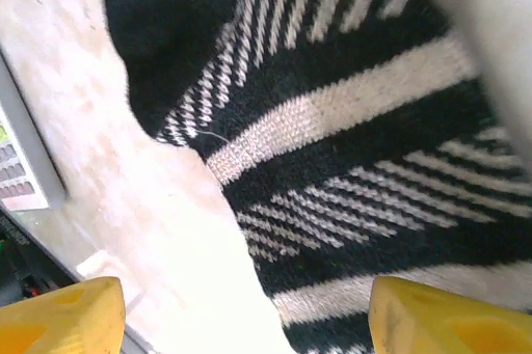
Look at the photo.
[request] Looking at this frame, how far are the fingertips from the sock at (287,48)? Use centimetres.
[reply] 5.8
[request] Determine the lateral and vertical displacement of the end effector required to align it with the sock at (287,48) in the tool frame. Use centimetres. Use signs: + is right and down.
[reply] (0.9, -5.1)
